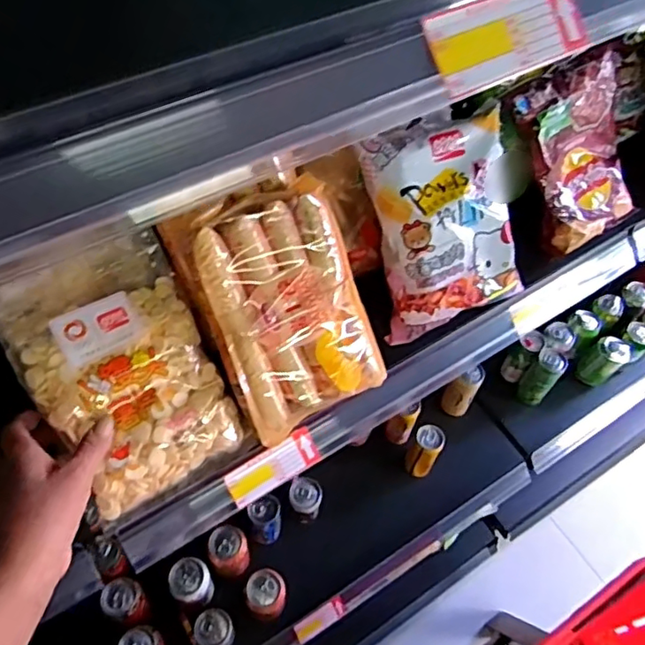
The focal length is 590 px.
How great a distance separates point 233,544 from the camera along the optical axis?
3.126 ft

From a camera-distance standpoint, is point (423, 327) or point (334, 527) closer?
point (423, 327)

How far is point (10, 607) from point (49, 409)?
0.16 m

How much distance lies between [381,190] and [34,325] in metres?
0.34

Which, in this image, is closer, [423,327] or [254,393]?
[254,393]

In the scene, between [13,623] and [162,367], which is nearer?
[13,623]

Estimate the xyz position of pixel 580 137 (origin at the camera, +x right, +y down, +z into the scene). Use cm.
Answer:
(30.7, -22.0, 70.3)

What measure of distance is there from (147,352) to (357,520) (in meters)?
0.75

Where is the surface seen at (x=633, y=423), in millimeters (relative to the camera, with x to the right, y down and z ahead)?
(834, 272, 1587)

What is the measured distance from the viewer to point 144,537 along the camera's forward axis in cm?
52.6

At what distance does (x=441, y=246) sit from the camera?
590mm

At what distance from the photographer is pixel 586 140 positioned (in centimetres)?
71.7

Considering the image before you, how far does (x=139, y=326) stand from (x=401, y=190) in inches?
10.82

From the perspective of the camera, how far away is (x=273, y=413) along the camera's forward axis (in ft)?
1.74

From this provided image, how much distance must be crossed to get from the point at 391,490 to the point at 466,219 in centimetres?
70.9

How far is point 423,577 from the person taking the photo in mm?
1364

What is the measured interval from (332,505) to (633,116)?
2.691ft

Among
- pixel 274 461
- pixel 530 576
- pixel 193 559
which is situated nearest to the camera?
pixel 274 461

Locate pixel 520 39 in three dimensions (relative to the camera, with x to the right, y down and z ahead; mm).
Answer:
(96, -137, 286)

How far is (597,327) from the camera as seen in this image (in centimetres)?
123.5

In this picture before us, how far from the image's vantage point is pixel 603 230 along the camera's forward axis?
0.72m

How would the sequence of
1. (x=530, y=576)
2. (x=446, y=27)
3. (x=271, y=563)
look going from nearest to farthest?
(x=446, y=27) → (x=271, y=563) → (x=530, y=576)

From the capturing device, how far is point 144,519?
1.709 feet
